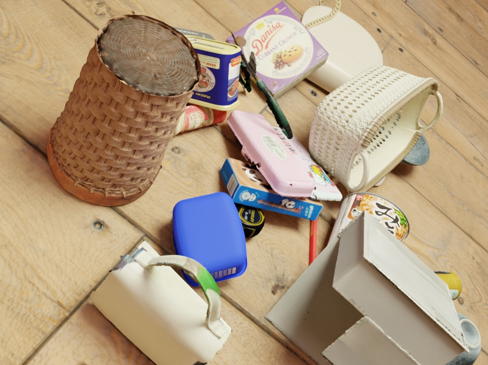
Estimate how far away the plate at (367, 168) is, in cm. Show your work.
Edge pixels: (360, 147), (360, 190)
Real size ≈ 8.7 cm
Size in pixels = 190 - 147 = 43 px
Focal length ≈ 480 px
Distance from the camera = focal length × real size / size in pixels = 480 × 8.7 / 43 = 97.1 cm
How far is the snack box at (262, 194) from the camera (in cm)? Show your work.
Edge pixels: (220, 169), (315, 219)
Real size ≈ 17.2 cm
Size in pixels = √((315 - 220)² + (219 - 169)²) = 107 px
Distance from the camera = focal length × real size / size in pixels = 480 × 17.2 / 107 = 77.2 cm
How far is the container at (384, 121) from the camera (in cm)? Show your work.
Edge pixels: (332, 176), (432, 78)
Real size ≈ 25.0 cm
Size in pixels = √((432 - 332)² + (176 - 78)²) = 140 px
Distance from the camera = focal length × real size / size in pixels = 480 × 25.0 / 140 = 85.7 cm
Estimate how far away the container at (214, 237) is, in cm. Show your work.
Edge pixels: (215, 192), (215, 282)
Real size ≈ 12.0 cm
Size in pixels = 282 - 192 = 90 px
Distance from the camera = focal length × real size / size in pixels = 480 × 12.0 / 90 = 64.0 cm
